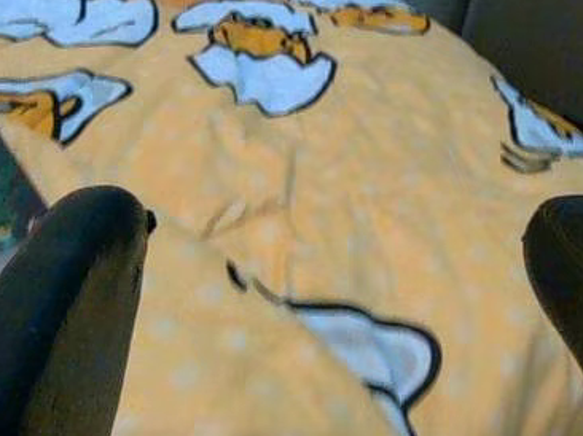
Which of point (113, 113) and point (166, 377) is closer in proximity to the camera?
point (166, 377)

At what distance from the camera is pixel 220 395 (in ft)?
0.828

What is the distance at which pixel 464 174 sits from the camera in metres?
0.436

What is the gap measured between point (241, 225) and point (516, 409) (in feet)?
0.549

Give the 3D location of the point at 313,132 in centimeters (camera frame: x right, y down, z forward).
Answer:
(1.5, -5.9, 44.5)

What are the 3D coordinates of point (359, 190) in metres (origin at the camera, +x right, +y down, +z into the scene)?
(0.042, -0.017, 0.400)

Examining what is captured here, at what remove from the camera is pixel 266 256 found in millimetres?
344

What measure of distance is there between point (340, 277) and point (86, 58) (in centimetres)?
29.2

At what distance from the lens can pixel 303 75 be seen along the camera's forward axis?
517 mm

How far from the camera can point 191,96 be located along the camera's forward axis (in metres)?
0.464

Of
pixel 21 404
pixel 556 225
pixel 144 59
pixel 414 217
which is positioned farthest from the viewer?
pixel 144 59

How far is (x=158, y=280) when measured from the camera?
29.0 cm

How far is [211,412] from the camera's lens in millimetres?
247

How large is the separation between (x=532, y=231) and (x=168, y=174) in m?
0.304

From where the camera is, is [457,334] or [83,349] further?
[457,334]

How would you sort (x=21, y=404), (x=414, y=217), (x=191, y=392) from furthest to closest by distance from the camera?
(x=414, y=217)
(x=191, y=392)
(x=21, y=404)

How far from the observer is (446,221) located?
0.389 meters

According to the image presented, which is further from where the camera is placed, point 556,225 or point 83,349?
point 556,225

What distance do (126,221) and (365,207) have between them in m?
0.303

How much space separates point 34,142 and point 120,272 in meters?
0.302

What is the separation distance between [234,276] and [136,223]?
209mm

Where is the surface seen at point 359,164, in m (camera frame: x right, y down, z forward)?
(0.044, -0.035, 0.421)

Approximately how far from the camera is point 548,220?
0.096 m
